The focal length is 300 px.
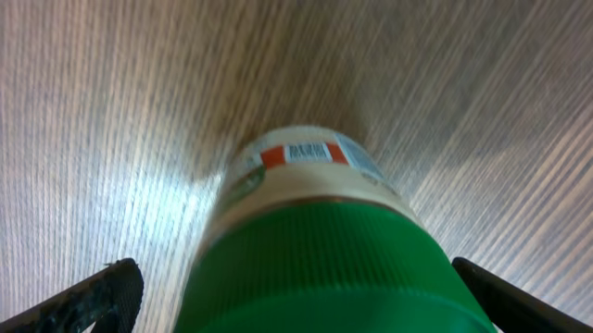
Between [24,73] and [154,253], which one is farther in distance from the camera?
[154,253]

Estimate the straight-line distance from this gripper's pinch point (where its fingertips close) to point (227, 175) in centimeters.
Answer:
4.5

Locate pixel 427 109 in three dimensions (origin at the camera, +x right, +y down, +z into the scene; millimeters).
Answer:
(52, -23, 120)

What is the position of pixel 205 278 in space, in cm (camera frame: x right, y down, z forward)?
(-1.9, 2.3, 6.0)

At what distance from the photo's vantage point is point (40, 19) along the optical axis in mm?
102

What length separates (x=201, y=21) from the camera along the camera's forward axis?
0.340 ft

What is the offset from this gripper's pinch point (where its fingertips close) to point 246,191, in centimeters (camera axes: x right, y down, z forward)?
(-1.3, -2.7, -1.5)

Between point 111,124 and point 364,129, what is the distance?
10.1 cm

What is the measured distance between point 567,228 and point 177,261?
0.20m

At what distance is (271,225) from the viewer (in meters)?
0.06

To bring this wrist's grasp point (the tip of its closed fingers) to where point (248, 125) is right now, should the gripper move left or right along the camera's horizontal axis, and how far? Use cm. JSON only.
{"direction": "left", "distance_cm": 1.8}

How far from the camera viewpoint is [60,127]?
117mm

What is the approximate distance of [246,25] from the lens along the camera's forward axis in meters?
0.10

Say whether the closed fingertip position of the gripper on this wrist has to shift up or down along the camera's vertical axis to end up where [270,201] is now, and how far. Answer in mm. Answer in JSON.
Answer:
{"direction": "up", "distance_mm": 26}

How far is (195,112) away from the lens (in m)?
0.12

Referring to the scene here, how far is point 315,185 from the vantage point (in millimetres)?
73

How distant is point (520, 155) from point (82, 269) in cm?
21.2

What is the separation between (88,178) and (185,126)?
0.165 ft

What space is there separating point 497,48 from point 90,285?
0.15m

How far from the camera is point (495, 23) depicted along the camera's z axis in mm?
108

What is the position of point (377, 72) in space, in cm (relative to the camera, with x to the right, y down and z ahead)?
(3.0, -3.6, 11.3)

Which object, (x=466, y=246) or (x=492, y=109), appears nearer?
(x=492, y=109)

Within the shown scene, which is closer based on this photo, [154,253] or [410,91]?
[410,91]

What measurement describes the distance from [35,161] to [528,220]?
0.22m

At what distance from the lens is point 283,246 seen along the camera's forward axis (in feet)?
0.19
